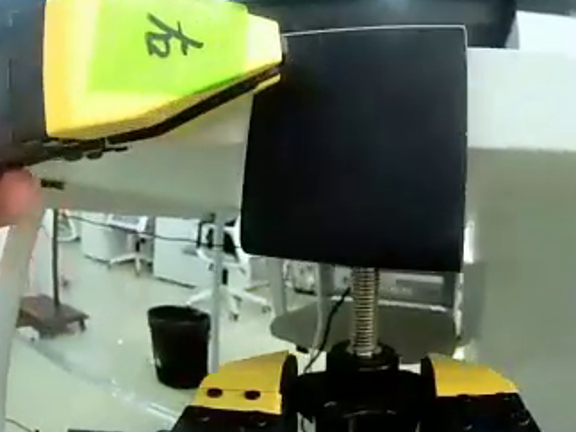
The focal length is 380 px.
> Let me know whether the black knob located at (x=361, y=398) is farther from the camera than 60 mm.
Yes
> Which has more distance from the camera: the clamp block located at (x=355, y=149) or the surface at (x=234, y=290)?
The surface at (x=234, y=290)
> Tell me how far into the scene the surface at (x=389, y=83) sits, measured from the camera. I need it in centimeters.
7.2 cm
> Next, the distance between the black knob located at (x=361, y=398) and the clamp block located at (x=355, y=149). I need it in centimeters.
6.5 cm
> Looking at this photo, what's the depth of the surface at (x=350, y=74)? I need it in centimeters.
7.5 cm
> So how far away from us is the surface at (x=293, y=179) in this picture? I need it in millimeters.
80 mm
